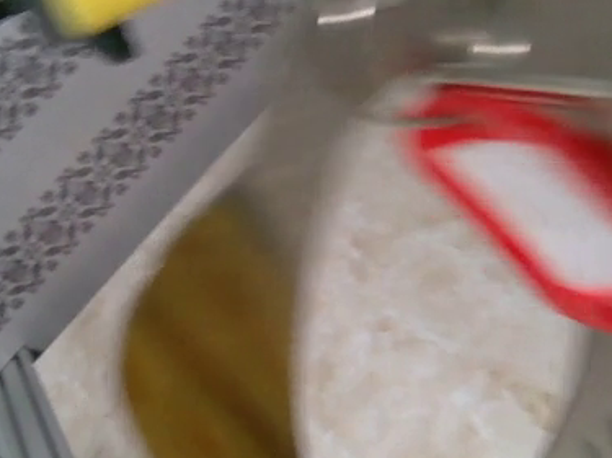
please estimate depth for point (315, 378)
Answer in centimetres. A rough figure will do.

46 centimetres

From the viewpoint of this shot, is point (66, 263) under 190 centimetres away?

yes

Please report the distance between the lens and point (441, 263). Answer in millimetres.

466 millimetres

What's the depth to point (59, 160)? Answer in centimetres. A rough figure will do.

71 centimetres

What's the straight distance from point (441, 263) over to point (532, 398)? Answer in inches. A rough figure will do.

5 inches

